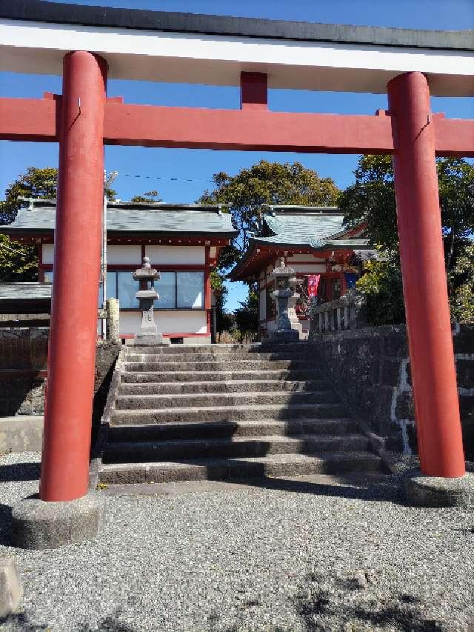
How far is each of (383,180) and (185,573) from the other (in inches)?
267

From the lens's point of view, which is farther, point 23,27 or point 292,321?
point 292,321

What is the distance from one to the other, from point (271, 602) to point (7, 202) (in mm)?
25227

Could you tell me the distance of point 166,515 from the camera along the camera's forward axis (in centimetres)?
389

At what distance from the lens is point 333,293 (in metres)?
17.2

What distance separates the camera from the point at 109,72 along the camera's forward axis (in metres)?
4.17

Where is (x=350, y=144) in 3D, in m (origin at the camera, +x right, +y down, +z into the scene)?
(1.07, -1.61, 4.23)

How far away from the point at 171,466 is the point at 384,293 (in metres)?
3.95

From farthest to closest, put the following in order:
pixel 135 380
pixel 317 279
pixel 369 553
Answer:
pixel 317 279 > pixel 135 380 > pixel 369 553

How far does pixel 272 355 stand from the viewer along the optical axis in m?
8.09

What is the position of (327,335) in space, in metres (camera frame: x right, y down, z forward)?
(1.56, 0.33, 7.76)

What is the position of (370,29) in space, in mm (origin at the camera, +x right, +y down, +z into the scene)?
(1232, -2642, 4160)

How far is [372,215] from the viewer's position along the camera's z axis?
25.2ft

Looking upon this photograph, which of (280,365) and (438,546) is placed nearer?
(438,546)

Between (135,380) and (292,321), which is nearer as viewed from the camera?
(135,380)

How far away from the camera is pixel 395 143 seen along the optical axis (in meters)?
4.30

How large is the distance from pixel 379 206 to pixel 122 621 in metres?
6.90

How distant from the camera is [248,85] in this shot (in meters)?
4.20

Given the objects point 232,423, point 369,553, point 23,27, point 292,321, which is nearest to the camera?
point 369,553

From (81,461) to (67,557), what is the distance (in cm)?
70

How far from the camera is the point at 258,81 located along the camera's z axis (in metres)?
4.23

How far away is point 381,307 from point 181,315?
9.20m

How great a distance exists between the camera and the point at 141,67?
411 centimetres
